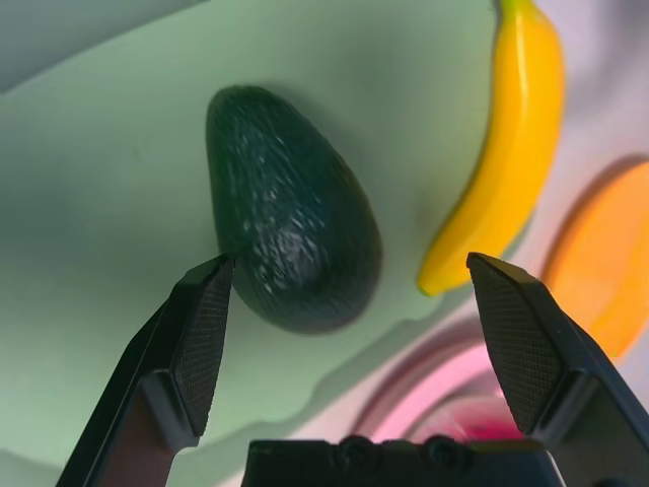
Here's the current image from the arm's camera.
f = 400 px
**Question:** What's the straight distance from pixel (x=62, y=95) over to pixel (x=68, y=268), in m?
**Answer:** 0.062 meters or so.

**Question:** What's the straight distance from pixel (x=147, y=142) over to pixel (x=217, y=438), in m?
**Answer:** 0.146 meters or so.

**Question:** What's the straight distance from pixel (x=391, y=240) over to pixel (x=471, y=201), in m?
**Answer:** 0.050 meters or so.

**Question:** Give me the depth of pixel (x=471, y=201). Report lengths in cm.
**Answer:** It's about 22.0 centimeters away.

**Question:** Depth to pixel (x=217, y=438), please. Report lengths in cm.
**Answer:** 19.9 centimeters.

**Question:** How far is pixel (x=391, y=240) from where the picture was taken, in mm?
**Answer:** Its depth is about 215 millimeters.

